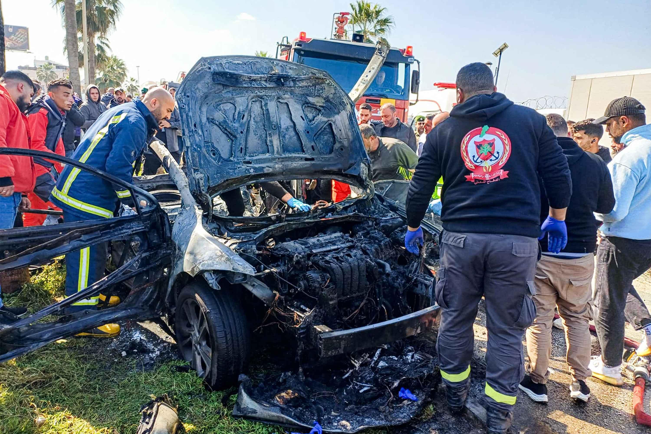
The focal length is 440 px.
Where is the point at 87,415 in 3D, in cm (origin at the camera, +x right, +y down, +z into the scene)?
(-143, 119, 263)

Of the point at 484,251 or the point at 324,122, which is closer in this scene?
the point at 484,251

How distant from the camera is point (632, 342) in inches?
147

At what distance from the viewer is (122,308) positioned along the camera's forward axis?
10.1ft

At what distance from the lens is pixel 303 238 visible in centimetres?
331

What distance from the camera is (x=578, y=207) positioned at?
2.82 meters

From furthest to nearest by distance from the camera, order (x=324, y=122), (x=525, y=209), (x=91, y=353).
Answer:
(x=324, y=122), (x=91, y=353), (x=525, y=209)

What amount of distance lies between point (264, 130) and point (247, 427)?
7.77 ft

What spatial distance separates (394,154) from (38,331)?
3.69m

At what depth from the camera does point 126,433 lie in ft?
8.10

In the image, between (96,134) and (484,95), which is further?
(96,134)

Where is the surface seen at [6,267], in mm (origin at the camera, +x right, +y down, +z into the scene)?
(-1861, 292, 2557)

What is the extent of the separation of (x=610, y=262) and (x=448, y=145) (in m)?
1.69

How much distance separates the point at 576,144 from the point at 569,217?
469 mm

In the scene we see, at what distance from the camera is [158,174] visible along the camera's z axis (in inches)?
199

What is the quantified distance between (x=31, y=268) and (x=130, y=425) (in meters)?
2.78

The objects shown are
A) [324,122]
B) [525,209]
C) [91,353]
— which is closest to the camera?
[525,209]

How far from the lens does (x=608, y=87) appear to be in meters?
11.8

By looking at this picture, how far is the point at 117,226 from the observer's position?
3062 millimetres

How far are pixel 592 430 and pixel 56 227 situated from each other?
11.7ft

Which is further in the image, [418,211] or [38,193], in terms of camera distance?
[38,193]

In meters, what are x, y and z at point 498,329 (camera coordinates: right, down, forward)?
(0.97, 0.63, 2.46)

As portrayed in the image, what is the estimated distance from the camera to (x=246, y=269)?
8.27ft
